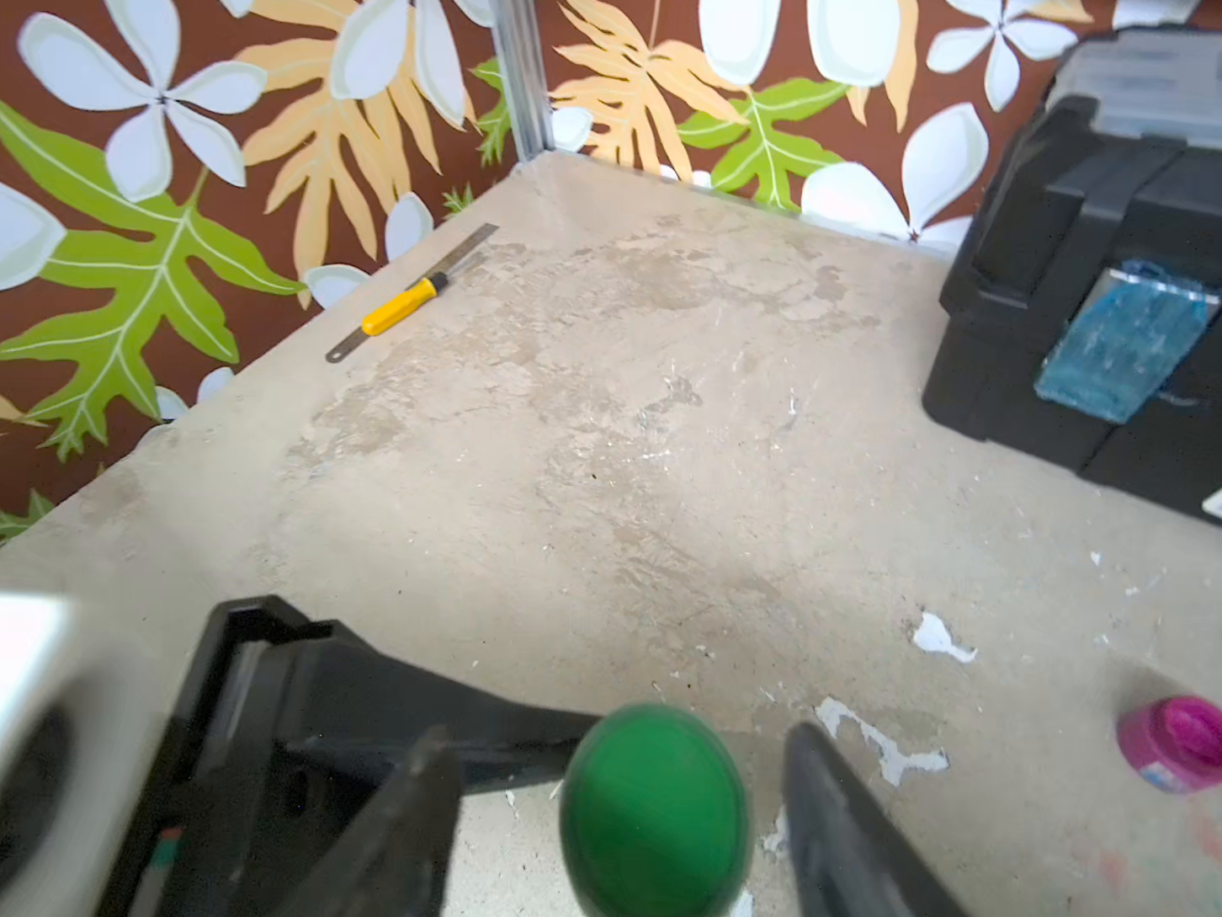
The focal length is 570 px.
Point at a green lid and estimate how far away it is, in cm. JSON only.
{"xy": [650, 812], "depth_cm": 9.4}
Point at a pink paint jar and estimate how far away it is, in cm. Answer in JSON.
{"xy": [1184, 745], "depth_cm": 25.2}
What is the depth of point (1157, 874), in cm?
24.5
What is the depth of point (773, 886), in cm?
25.5
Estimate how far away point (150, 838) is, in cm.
10.5
